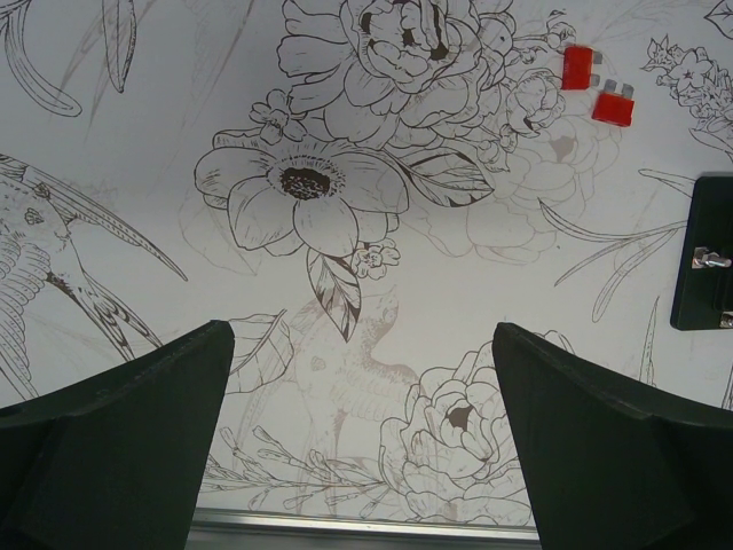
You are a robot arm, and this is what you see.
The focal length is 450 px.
Prompt: Compute the depth of the spot at pixel (308, 285) in camera coordinates.
Response: 8.9 inches

Prompt: Given the spot at pixel (503, 427) and the spot at pixel (564, 72), return the one closer to the camera.
Response: The spot at pixel (564, 72)

Prompt: Quick one: depth of the spot at pixel (679, 510)?
Response: 2.5 inches

Prompt: How far back from the lens is the spot at pixel (668, 382)?
Response: 10.5 inches

Prompt: Along the viewing direction, how far away is the spot at pixel (553, 348)?
Response: 4.5 inches

Prompt: What's the distance to the spot at pixel (656, 473) from the camera position?
Response: 2.6 inches

Prompt: How far does the spot at pixel (564, 72) sit from the spot at pixel (668, 382)?
Response: 7.5 inches

Prompt: Between the spot at pixel (679, 510) and the spot at pixel (308, 285), what's the distance?
Response: 7.1 inches

